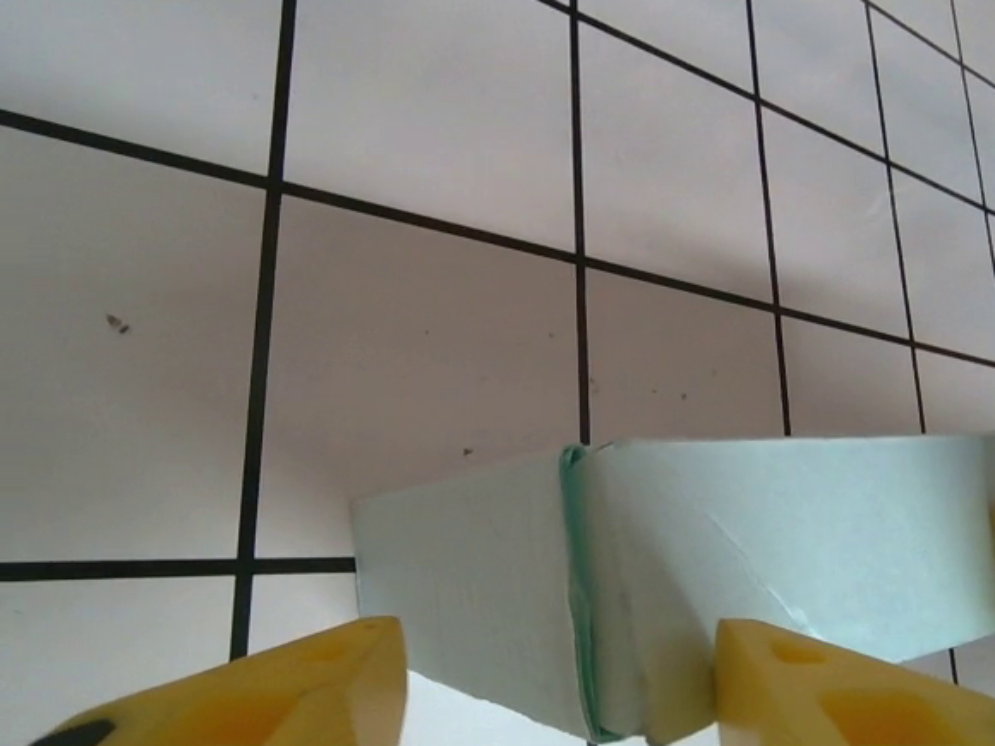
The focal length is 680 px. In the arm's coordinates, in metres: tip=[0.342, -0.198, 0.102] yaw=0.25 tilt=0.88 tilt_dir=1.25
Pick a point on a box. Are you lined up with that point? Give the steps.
Box: at (772, 556)
Where the gripper would land if lowered vertically: (555, 652)
Error right in the image ≈ 0.032 m
Error up in the image ≈ 0.013 m
Image right, in the arm's axes = (cos(yaw), sin(yaw)) = (cos(0.25), sin(0.25)) = (0.969, 0.247)
Image up, in the arm's axes = (-sin(yaw), cos(yaw)) = (-0.247, 0.969)
Move = error right × image right + error up × image up = 0.032 × (0.969, 0.247) + 0.013 × (-0.247, 0.969) = (0.028, 0.021) m
Goal = tip + move = (0.342, -0.198) + (0.028, 0.021) = (0.370, -0.177) m
Length of the move = √(0.028² + 0.021²) = 0.035 m
Lined up (within 0.02 m)? 0.035 ≥ 0.02, so no
